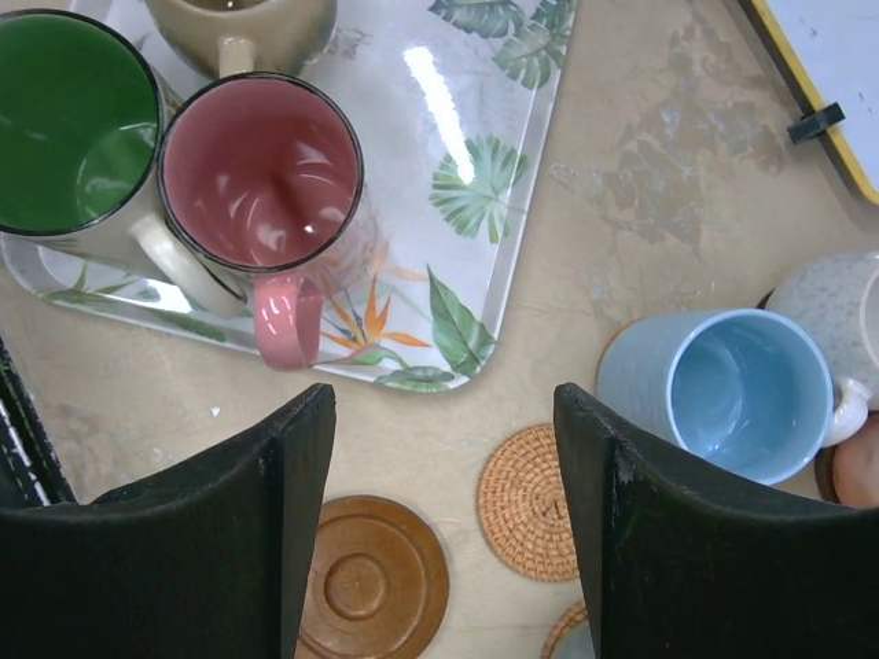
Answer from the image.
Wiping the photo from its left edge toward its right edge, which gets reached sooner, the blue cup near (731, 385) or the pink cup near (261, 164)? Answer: the pink cup
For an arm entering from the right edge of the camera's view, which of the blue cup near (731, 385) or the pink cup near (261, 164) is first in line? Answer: the blue cup
